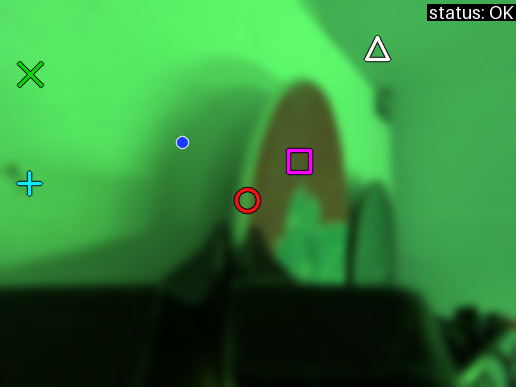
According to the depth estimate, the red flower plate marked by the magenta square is 21.9 centimeters from the camera.
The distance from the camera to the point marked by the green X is 10.4 centimeters.
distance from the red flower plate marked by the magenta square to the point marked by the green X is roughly 15.7 centimeters
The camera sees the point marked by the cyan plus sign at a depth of 10.3 centimeters.
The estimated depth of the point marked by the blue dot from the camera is 16.0 centimeters.
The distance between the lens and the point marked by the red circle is 11.9 centimeters.
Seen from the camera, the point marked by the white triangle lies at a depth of 45.9 centimeters.
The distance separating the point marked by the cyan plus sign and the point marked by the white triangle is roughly 48.7 centimeters.
